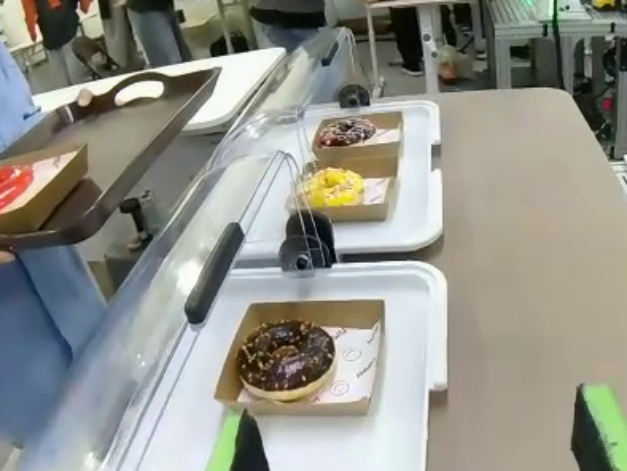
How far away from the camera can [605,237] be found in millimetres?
628

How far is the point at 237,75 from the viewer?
4.919ft

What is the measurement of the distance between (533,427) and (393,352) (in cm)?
15.2

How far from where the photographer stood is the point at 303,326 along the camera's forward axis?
555mm

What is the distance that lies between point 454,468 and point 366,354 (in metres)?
0.148

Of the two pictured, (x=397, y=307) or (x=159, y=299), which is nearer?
(x=159, y=299)

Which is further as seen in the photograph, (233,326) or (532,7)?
(532,7)

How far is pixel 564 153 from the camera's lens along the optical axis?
2.675ft

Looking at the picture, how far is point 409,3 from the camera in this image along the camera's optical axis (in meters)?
2.018

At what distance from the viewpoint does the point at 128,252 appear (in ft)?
5.630

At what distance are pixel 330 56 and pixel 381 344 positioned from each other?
1.318 ft

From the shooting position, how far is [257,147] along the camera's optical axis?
58.9 centimetres

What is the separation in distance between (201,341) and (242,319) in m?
0.062

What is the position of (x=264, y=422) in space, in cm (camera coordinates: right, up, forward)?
(-4.5, -16.6, 49.5)

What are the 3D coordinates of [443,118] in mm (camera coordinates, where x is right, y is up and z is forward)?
(226, 207, 985)

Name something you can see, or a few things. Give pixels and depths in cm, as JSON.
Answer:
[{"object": "chocolate donut", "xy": [285, 354], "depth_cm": 52.8}]

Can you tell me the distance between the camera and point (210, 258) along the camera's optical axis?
0.369 meters
